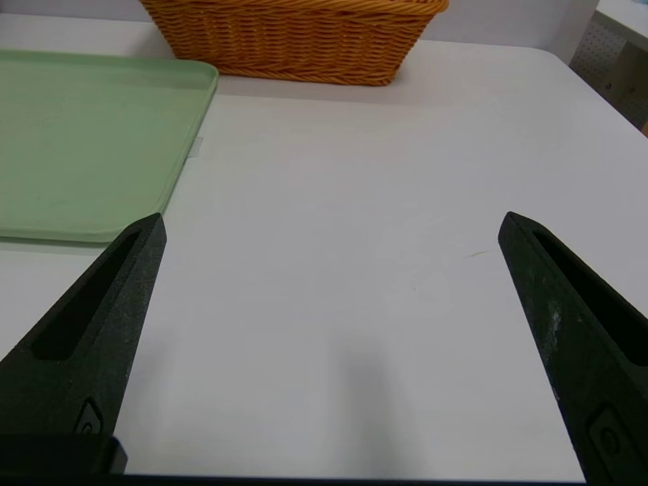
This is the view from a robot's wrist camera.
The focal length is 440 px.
The distance between the camera and pixel [234, 367] comes out to 20 cm.
The distance between the camera and pixel [320, 229] comes out to 28 cm.
The distance between the camera and pixel [241, 295] comes out to 24 cm.
The distance between the camera and pixel [160, 295] comes out to 23 cm.
The distance between the camera and pixel [644, 284] comes out to 27 cm.
The distance between the camera and pixel [414, 299] comes out to 25 cm.
Along the camera's viewing axis, pixel [150, 146] is 33 cm out.
A string stretched from pixel [234, 367] to pixel [160, 295] would measure 6 cm.
